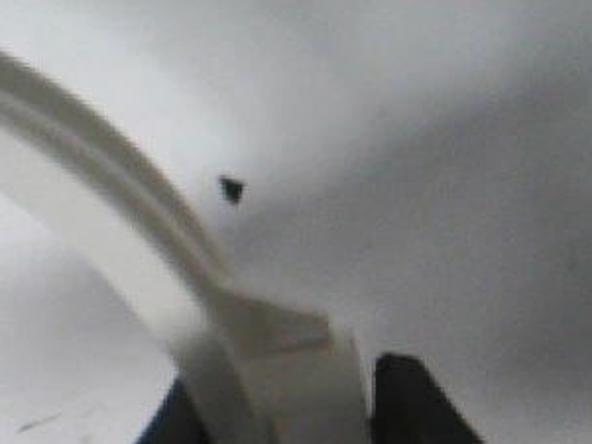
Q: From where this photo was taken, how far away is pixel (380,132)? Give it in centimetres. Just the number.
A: 16.4
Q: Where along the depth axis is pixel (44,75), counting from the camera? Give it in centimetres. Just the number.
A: 15.6
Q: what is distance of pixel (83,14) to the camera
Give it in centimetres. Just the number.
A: 15.7
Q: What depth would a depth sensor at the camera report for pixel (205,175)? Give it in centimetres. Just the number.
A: 16.5
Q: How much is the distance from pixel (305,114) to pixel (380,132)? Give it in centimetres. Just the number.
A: 1.3
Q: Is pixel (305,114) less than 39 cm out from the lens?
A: Yes.
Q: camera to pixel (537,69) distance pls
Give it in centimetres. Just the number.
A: 16.3
